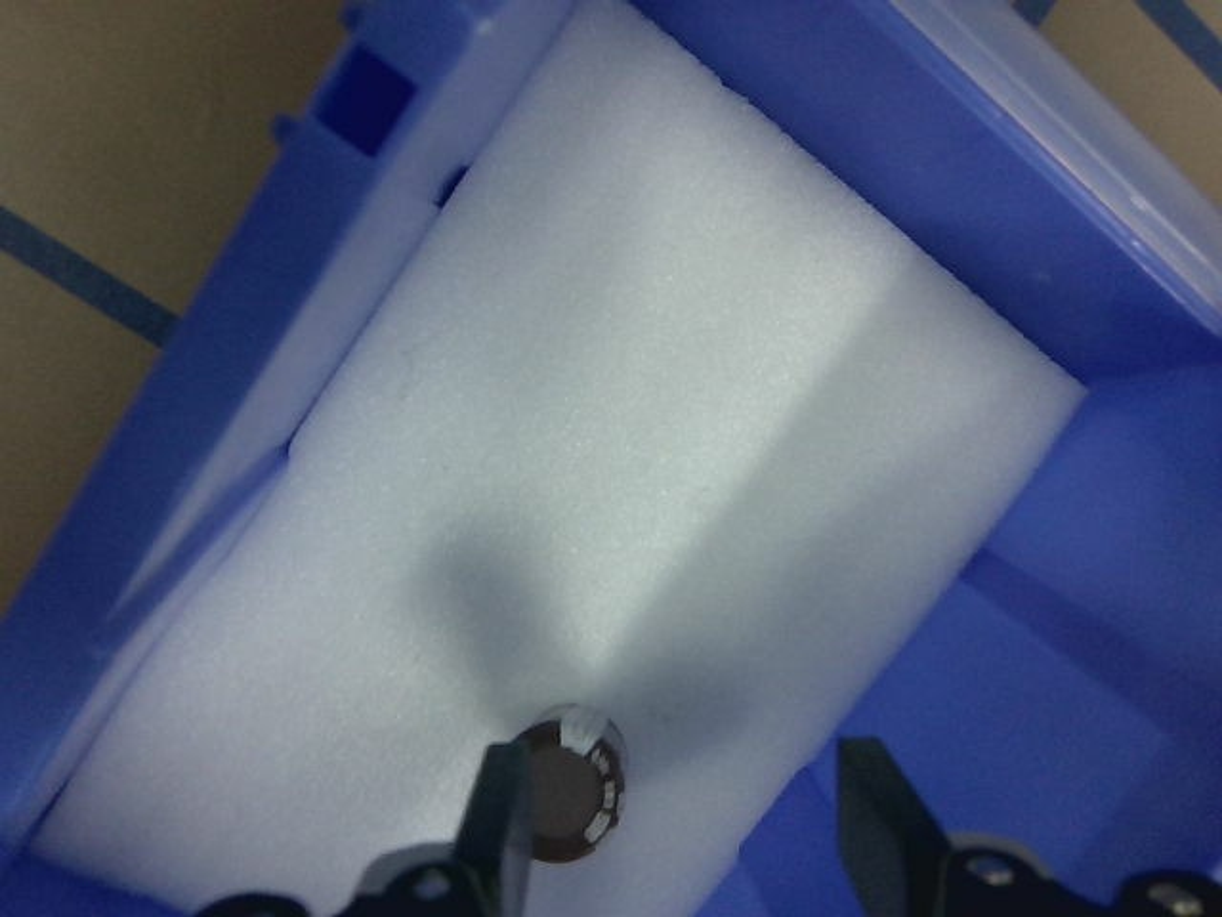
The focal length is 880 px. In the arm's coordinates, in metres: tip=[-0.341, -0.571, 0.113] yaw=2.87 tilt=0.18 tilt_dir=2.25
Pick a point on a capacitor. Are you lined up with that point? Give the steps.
Capacitor: pixel (573, 784)
Where the gripper would land: (610, 605)
Offset right in the image ~ -0.021 m
Offset up in the image ~ 0.013 m (measured in the arm's xy plane; from this camera angle, the point appears below the landing spot)
Image right, in the arm's axes = (cos(yaw), sin(yaw)) = (cos(2.87), sin(2.87)) = (-0.963, 0.268)
Image up, in the arm's axes = (-sin(yaw), cos(yaw)) = (-0.268, -0.963)
Move = offset right * image right + offset up * image up = -0.021 * (-0.963, 0.268) + 0.013 * (-0.268, -0.963) = (0.017, -0.018) m
Goal = tip + move = (-0.341, -0.571) + (0.017, -0.018) = (-0.324, -0.589) m
Distance to move = sqrt(0.017**2 + (-0.018)**2) = 0.025 m
Lined up (within 0.02 m)? 0.025 >= 0.02, so no
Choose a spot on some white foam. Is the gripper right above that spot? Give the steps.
White foam: pixel (631, 478)
Where the gripper would land: (610, 605)
Offset right in the image ~ 0.006 m
Offset up in the image ~ 0.036 m
Image right, in the arm's axes = (cos(yaw), sin(yaw)) = (cos(2.87), sin(2.87)) = (-0.963, 0.268)
Image up, in the arm's axes = (-sin(yaw), cos(yaw)) = (-0.268, -0.963)
Move = offset right * image right + offset up * image up = 0.006 * (-0.963, 0.268) + 0.036 * (-0.268, -0.963) = (-0.015, -0.033) m
Goal = tip + move = (-0.341, -0.571) + (-0.015, -0.033) = (-0.356, -0.604) m
Distance to move = sqrt((-0.015)**2 + (-0.033)**2) = 0.036 m
Lined up (within 0.02 m)? 0.036 >= 0.02, so no
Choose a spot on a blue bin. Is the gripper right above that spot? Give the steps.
Blue bin: pixel (1070, 230)
Where the gripper would land: (610, 605)
Offset right in the image ~ 0.098 m
Offset up in the image ~ 0.099 m
Image right, in the arm's axes = (cos(yaw), sin(yaw)) = (cos(2.87), sin(2.87)) = (-0.963, 0.268)
Image up, in the arm's axes = (-sin(yaw), cos(yaw)) = (-0.268, -0.963)
Move = offset right * image right + offset up * image up = 0.098 * (-0.963, 0.268) + 0.099 * (-0.268, -0.963) = (-0.121, -0.069) m
Goal = tip + move = (-0.341, -0.571) + (-0.121, -0.069) = (-0.462, -0.640) m
Distance to move = sqrt((-0.121)**2 + (-0.069)**2) = 0.139 m
Lined up (within 0.02 m)? 0.139 >= 0.02, so no
